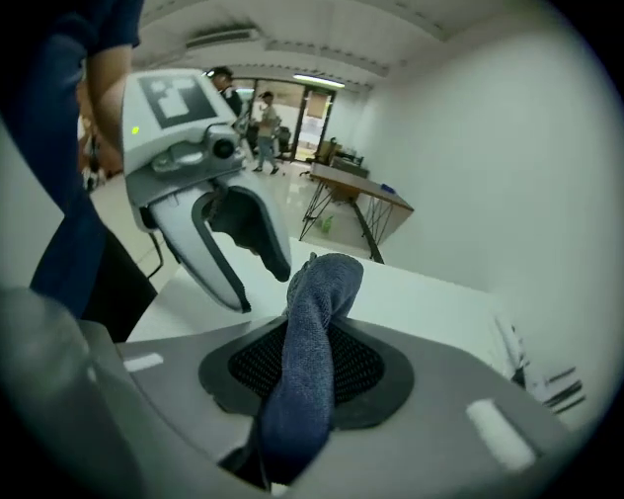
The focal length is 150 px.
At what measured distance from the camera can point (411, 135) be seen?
1177mm

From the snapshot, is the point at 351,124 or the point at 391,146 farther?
the point at 351,124

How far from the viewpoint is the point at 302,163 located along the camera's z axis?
3.947 m

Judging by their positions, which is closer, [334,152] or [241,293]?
[241,293]

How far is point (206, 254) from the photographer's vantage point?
9.4 cm

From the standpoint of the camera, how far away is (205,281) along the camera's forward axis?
0.294ft

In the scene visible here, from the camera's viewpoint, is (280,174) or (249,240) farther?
(280,174)

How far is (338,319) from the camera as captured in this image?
9.7 cm

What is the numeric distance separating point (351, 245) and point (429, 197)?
95.1cm

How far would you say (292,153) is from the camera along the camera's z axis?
3.963 metres

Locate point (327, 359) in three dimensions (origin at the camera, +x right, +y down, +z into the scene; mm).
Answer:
(9, 67, 79)

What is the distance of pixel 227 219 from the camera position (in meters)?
0.150

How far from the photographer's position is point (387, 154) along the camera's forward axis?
164.5 centimetres

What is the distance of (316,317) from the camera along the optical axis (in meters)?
0.094

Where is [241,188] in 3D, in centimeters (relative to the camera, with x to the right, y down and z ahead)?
(-7.0, -6.0, 13.2)

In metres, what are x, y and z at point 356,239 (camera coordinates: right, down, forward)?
(0.567, -0.124, 1.830)

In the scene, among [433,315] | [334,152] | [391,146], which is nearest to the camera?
[433,315]

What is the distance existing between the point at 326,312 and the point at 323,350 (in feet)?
0.080

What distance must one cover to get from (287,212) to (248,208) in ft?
6.169

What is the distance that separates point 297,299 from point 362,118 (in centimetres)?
432.2

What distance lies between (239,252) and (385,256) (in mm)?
1474

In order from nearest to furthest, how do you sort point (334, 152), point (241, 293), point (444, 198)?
point (241, 293)
point (444, 198)
point (334, 152)

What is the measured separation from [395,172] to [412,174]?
1.040 feet
